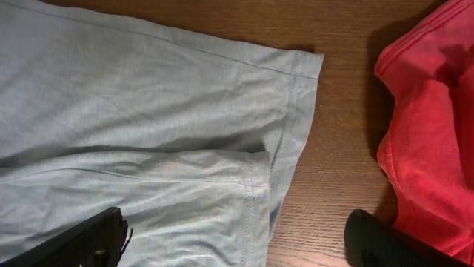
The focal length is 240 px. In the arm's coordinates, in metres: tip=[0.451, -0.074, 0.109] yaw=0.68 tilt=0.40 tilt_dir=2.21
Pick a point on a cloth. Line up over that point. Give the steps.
Cloth: pixel (157, 112)
Where the gripper would land: (233, 170)
Offset right in the picture ~ -0.066 m
Offset up in the picture ~ 0.049 m
Picture right, in the arm's axes = (cos(yaw), sin(yaw)) = (cos(0.68), sin(0.68)) = (0.778, 0.629)
Picture up, in the arm's axes = (-sin(yaw), cos(yaw)) = (-0.629, 0.778)
Move = offset right * picture right + offset up * picture up = -0.066 * (0.778, 0.629) + 0.049 * (-0.629, 0.778) = (-0.082, -0.003) m
Target = tip + move = (0.451, -0.074) + (-0.082, -0.003) = (0.369, -0.077) m
Length of the move = sqrt((-0.082)**2 + (-0.003)**2) = 0.082 m
Lined up before the move (within 0.02 m)? 0.082 >= 0.02, so no
